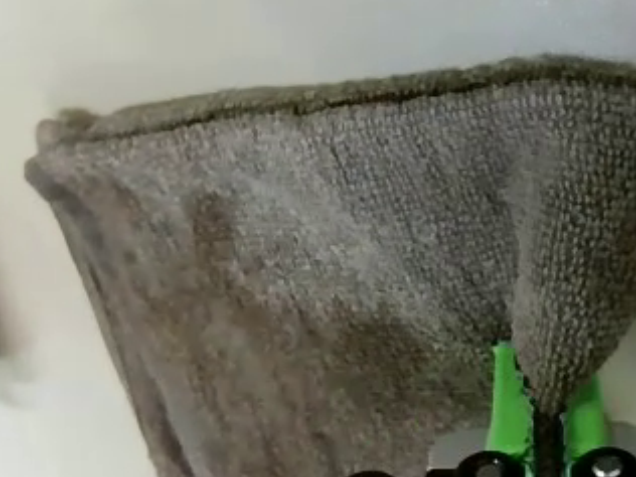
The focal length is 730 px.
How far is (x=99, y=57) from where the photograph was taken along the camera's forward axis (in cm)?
17.5

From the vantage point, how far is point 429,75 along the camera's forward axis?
0.14m

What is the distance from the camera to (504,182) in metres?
0.13

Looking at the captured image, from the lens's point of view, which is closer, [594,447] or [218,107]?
[594,447]

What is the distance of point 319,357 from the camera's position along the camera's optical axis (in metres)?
0.17

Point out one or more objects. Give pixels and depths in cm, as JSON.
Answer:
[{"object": "cloth", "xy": [353, 256], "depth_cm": 15.5}]

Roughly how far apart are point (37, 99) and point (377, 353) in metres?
0.11

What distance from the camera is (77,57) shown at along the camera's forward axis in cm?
17.9

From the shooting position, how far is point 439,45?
13.5 cm

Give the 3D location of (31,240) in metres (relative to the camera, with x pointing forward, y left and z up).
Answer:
(0.218, 0.090, -0.002)

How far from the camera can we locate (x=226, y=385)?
0.19 metres

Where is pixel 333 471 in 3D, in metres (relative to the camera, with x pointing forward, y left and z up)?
(0.187, -0.003, -0.061)

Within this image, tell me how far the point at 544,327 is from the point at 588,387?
0.01m

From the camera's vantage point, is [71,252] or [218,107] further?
[71,252]

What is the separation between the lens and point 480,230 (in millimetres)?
140

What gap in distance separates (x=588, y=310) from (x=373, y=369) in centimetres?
5.7

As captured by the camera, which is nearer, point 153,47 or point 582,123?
point 582,123

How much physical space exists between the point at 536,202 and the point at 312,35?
0.06 metres
